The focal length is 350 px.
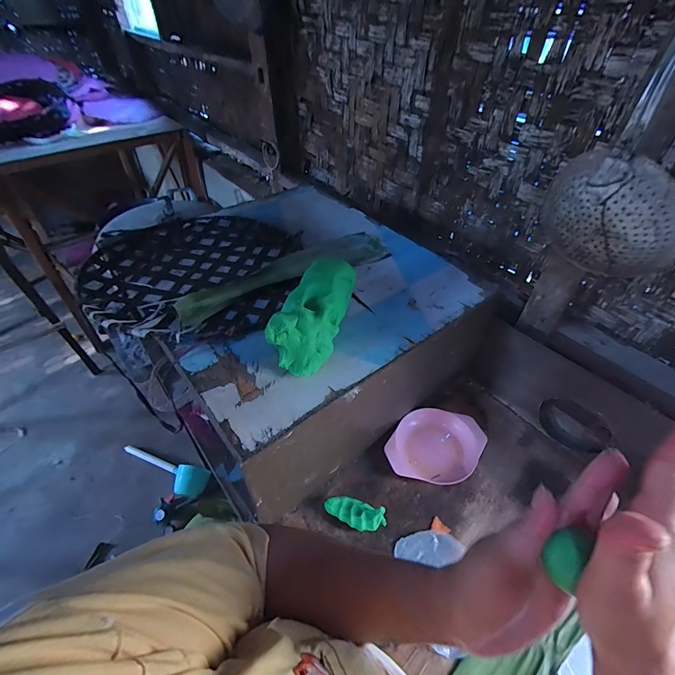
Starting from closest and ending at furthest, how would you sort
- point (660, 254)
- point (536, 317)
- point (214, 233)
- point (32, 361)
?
point (660, 254) → point (536, 317) → point (214, 233) → point (32, 361)

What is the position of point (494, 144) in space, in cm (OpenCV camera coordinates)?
(31.2, -38.2, 70.2)

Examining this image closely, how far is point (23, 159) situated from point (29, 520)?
1.20 meters

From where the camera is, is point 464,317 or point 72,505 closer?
point 464,317

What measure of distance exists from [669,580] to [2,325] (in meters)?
2.57

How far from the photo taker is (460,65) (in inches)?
26.63

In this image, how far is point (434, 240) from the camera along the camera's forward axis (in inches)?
37.06

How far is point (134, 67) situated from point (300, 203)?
1.82 m

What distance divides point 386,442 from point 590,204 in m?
0.48

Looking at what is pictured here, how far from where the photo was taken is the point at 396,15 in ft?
2.39

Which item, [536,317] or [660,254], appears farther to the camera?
[536,317]

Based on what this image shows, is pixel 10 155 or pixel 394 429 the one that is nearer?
pixel 394 429

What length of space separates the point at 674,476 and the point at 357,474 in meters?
0.49

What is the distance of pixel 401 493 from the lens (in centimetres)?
61.5

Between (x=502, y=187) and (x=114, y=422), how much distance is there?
1.55 meters

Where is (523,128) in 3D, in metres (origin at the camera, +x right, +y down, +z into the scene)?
(0.340, -0.383, 0.648)

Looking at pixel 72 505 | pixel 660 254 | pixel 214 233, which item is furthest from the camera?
pixel 72 505

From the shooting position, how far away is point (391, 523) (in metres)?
0.58

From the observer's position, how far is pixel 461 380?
778mm

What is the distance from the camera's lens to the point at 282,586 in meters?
0.28

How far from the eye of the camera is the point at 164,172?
5.001 feet

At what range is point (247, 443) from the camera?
16.21 inches

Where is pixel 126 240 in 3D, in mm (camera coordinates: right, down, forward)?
(-406, -187, 680)
